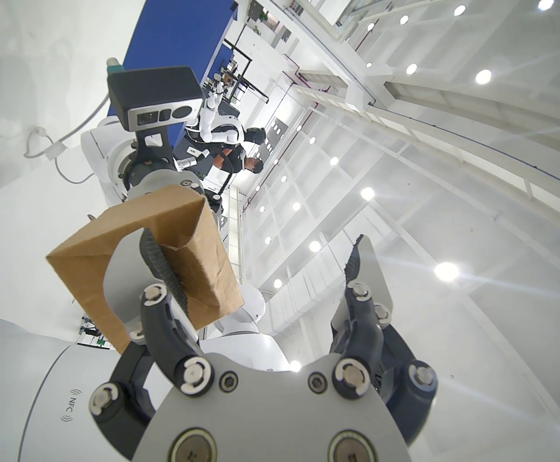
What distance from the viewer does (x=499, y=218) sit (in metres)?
3.000

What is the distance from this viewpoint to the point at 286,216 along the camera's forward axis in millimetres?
7374

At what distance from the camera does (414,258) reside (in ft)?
12.845

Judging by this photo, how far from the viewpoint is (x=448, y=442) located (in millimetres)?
2461

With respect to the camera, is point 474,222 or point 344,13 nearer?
point 474,222

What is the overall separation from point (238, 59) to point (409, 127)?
3.637 m

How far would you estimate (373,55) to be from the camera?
5.541 meters

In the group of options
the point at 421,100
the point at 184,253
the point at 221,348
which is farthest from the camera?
the point at 421,100

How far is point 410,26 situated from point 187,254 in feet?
26.319

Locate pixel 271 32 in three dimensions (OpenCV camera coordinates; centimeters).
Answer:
(-2.8, -652.4, 633.9)

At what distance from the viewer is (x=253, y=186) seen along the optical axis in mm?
9019

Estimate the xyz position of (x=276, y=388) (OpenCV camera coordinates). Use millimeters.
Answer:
(1, 42, 56)

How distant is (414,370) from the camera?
0.218ft

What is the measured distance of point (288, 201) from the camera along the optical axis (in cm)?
749.0

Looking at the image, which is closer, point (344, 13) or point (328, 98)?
point (344, 13)

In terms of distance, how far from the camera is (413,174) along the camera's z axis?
4.475 m

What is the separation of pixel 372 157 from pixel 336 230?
2.173m

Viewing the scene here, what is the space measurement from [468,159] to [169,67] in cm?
482.8

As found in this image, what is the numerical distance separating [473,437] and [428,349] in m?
1.191

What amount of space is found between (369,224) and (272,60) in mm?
6435

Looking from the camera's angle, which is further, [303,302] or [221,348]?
[303,302]

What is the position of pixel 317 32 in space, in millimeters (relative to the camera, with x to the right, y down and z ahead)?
(1136, -5159, 4979)

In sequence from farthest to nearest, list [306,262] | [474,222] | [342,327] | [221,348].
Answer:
1. [306,262]
2. [474,222]
3. [221,348]
4. [342,327]
